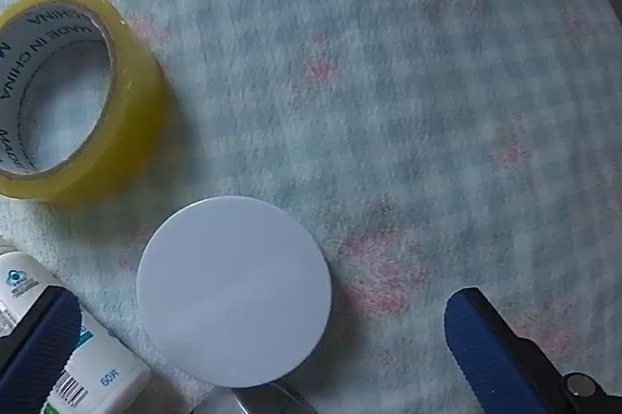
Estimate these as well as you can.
What distance is the white round lid seen at (234, 280) from the camera at? Round it. Answer: 16 cm
Tell me if the white round lid seen at (234, 280) would slide into a 20 cm opening without touching the sides. Yes or no? Answer: Yes
